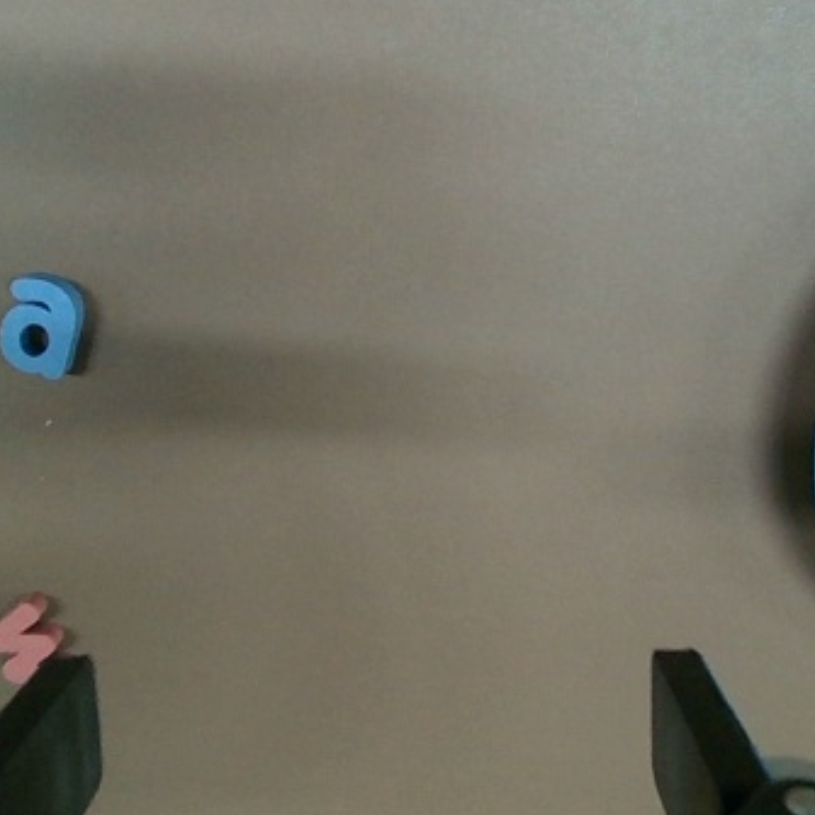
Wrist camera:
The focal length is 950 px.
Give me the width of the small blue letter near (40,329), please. ~2.5 cm
